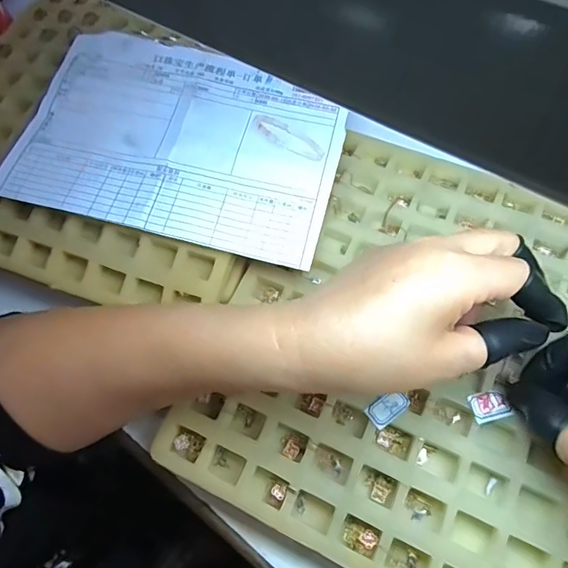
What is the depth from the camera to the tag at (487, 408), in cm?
26.1
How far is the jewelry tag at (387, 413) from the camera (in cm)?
26.4
